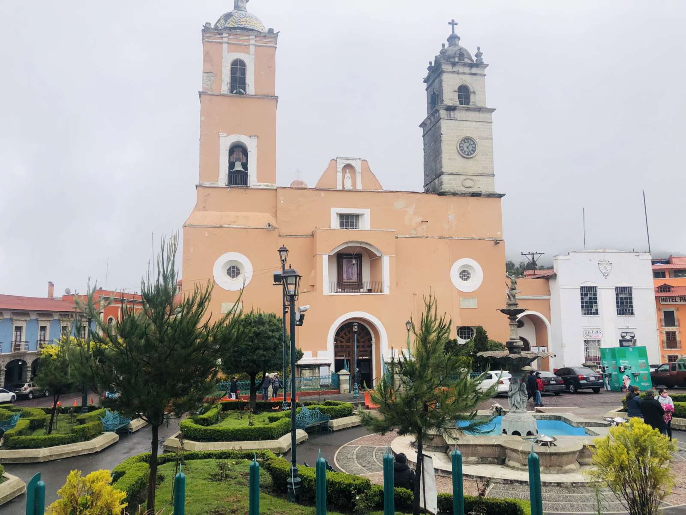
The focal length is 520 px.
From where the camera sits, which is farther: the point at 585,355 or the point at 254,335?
the point at 585,355

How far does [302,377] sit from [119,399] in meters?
17.9

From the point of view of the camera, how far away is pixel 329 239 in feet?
83.7

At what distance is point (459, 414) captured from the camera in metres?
6.42

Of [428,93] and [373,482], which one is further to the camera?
[428,93]

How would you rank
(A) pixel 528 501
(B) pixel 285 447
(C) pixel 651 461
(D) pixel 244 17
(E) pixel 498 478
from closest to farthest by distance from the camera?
1. (C) pixel 651 461
2. (A) pixel 528 501
3. (E) pixel 498 478
4. (B) pixel 285 447
5. (D) pixel 244 17

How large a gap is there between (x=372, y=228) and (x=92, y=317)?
70.7ft

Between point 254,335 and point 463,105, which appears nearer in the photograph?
point 254,335

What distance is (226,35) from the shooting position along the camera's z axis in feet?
91.5

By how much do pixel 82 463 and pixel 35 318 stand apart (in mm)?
23985

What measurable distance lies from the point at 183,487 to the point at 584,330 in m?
29.5

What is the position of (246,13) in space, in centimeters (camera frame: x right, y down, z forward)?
(-549, -1386, 2962)

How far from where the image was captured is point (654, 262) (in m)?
45.1

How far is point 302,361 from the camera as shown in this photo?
24562 mm

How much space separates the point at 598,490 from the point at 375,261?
22339 mm

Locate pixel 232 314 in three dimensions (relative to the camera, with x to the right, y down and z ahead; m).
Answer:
(-1.54, 0.79, 7.27)

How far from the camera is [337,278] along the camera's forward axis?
27.1m

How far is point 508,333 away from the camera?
93.4ft

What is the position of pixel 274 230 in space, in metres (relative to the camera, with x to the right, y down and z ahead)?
(-3.44, -1.37, 26.28)

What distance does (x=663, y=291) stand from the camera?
34.2m

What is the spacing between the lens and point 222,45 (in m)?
27.9

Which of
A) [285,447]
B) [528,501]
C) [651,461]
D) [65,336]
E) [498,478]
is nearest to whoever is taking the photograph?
[651,461]

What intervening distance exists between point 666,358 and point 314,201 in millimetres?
23865
